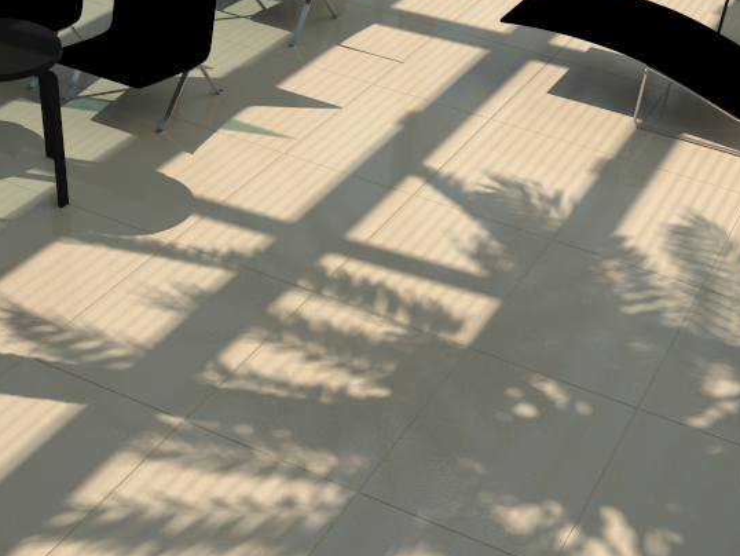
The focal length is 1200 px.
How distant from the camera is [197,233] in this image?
6.21 m

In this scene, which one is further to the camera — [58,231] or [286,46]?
[286,46]

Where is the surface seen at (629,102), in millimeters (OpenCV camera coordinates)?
(1684, -1126, 7957)

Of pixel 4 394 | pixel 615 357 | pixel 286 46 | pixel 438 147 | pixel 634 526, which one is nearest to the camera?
pixel 634 526

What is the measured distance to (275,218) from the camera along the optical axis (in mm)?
6399

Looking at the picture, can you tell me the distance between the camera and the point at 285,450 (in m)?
4.88

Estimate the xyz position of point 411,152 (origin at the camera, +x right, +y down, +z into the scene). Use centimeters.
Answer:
(25, -73, 714)

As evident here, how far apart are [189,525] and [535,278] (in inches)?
95.3

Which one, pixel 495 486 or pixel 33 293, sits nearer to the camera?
pixel 495 486

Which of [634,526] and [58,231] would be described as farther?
[58,231]

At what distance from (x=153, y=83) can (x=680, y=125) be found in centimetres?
330

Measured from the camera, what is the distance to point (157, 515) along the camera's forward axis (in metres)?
4.51

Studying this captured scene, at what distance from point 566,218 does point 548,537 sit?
8.16ft

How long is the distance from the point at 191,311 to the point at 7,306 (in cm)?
84

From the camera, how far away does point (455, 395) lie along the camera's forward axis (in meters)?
5.28

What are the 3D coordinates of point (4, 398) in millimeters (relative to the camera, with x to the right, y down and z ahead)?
(-1534, 507, 5012)

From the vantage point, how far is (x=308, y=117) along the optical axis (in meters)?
7.40

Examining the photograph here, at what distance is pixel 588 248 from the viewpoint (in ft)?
21.0

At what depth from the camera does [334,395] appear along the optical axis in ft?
17.1

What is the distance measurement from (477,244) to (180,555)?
2.65m

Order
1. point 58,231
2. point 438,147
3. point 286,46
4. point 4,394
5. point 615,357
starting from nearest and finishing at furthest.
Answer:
point 4,394, point 615,357, point 58,231, point 438,147, point 286,46

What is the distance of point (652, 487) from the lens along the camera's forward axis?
4875 mm

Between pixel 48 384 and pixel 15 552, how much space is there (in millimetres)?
978
